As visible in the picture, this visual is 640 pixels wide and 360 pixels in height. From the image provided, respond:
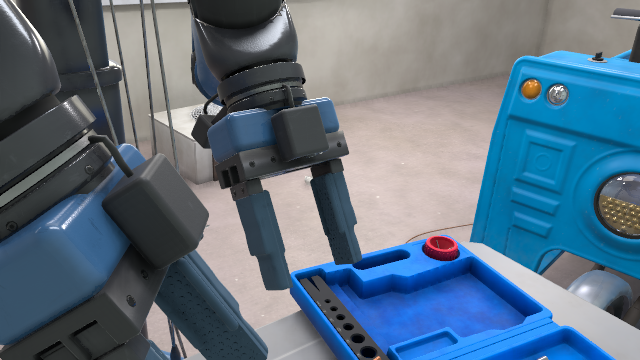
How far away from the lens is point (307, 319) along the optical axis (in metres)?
0.802

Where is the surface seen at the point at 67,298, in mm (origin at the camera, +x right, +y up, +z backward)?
(-85, -40, -184)

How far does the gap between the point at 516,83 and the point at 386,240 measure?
1052 mm

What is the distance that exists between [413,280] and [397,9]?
13.263ft

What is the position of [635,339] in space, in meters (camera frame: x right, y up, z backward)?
(0.453, -0.229, -0.790)

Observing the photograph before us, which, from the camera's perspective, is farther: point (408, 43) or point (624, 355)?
point (408, 43)

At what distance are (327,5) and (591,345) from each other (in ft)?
12.269

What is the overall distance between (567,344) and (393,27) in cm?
413.2

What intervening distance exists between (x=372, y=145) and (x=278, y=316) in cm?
189.9

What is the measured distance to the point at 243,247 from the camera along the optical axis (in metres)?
2.501

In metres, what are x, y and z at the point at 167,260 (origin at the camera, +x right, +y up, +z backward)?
(-0.060, -0.032, -0.216)

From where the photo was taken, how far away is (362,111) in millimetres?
4423

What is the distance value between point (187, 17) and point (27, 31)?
353.8cm

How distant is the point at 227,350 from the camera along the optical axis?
0.291 meters

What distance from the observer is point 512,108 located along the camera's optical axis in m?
1.810

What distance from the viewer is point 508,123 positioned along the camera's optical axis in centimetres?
183.6

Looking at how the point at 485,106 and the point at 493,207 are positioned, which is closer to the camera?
the point at 493,207

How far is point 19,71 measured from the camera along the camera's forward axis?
7.68 inches

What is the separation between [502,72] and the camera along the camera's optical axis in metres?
5.711

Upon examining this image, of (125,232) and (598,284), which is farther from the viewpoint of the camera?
(598,284)

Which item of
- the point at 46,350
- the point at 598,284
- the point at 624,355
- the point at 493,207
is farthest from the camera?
the point at 493,207

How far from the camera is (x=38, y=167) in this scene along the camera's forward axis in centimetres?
19.4

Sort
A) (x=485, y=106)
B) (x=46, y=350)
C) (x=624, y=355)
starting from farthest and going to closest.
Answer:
1. (x=485, y=106)
2. (x=624, y=355)
3. (x=46, y=350)
